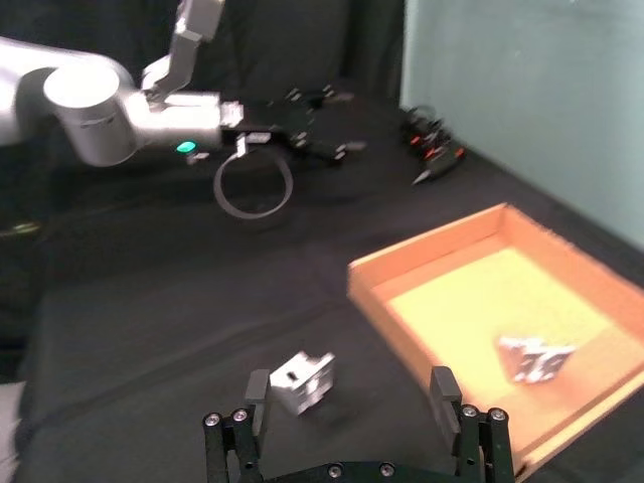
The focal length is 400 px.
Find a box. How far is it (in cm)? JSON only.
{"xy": [490, 276], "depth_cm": 40.6}
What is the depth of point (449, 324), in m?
0.358
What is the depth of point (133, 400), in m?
0.297
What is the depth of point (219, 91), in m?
0.877
